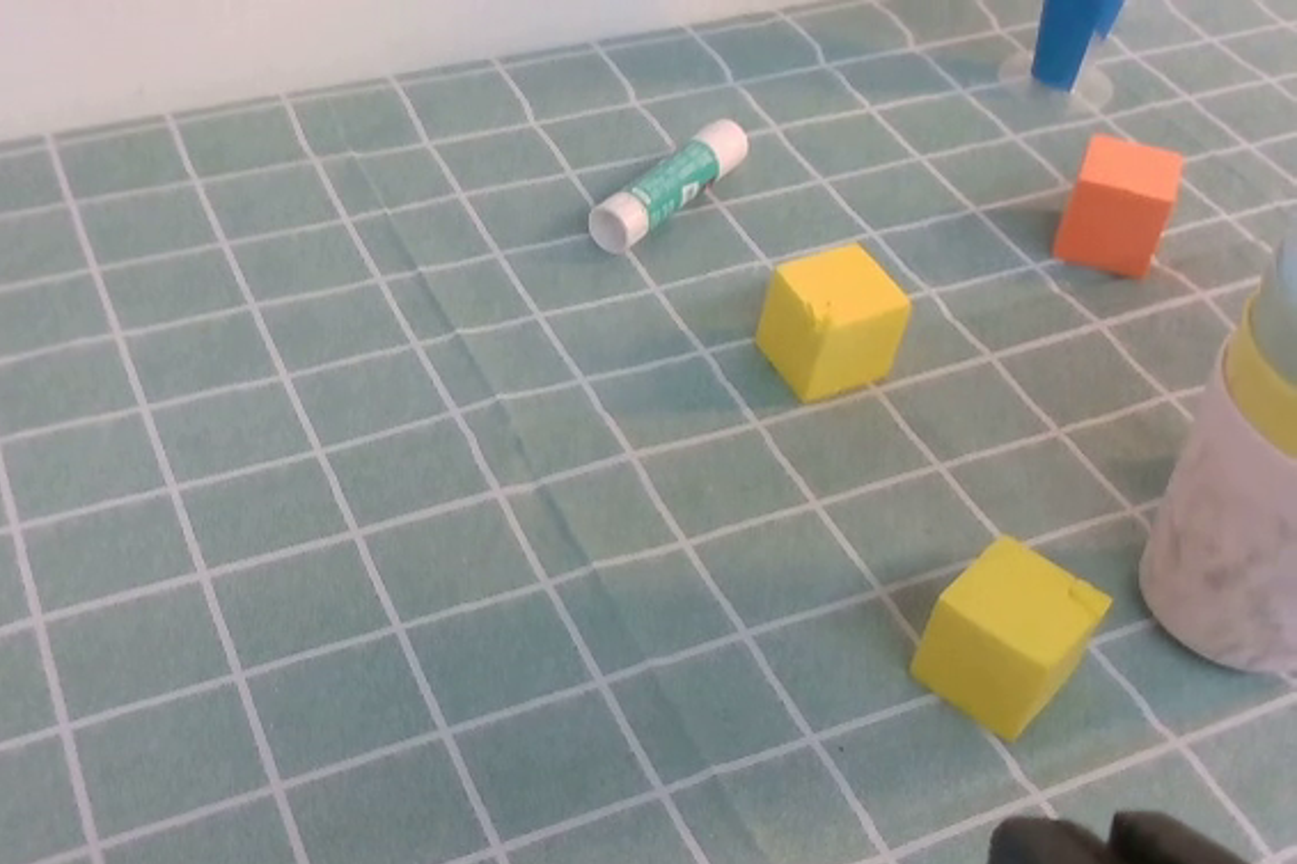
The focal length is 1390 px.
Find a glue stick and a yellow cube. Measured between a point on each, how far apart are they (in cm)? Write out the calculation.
Glue stick: pixel (633, 211), depth ≈ 52.4 cm
Yellow cube: pixel (1009, 631), depth ≈ 37.6 cm
Offset in the image plane ≈ 17.8 cm
Depth offset = 52.4 − 37.6 = 14.8 cm
Distance = √(offset in the image plane² + depth offset²) = √(17.8² + 14.8²) = 23.1 cm
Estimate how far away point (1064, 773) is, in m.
0.389
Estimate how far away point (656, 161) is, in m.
0.578
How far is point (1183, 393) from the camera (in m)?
0.498
